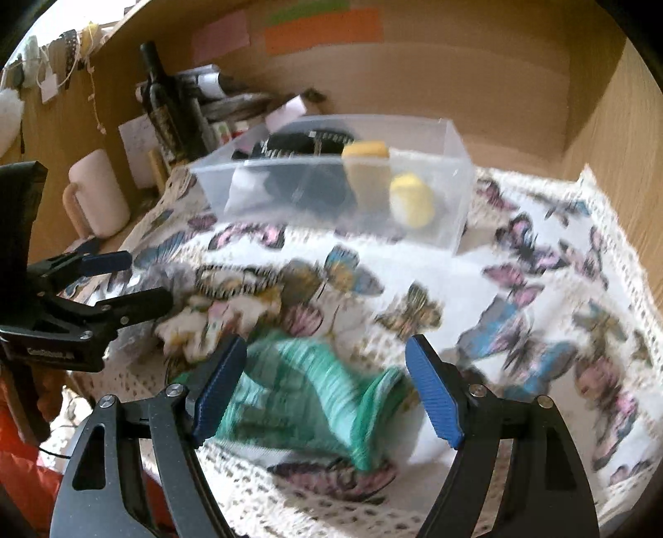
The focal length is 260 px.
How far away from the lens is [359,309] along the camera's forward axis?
0.164m

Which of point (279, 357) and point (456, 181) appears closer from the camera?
point (279, 357)

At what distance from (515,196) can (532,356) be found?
0.204m

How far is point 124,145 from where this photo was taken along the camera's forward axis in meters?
0.327

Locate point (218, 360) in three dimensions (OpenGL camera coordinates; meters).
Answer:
(-0.040, -0.032, -0.085)

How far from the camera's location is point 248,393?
10.5 cm

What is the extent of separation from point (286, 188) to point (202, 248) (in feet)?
0.349

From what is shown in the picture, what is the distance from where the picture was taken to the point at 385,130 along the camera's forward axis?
0.281 metres

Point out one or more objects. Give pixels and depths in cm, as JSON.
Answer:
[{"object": "green cloth", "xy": [306, 400], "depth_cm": 10.5}]

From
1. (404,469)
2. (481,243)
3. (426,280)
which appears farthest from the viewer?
(481,243)

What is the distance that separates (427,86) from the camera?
29.5 centimetres

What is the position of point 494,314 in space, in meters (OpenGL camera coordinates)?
(0.113, -0.027, -0.144)

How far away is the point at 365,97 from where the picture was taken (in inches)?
13.60

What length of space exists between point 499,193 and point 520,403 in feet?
0.847

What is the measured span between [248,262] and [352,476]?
17.8 cm

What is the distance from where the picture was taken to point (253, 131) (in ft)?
0.975

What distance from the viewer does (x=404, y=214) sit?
190 millimetres

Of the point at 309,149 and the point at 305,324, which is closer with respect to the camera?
the point at 305,324
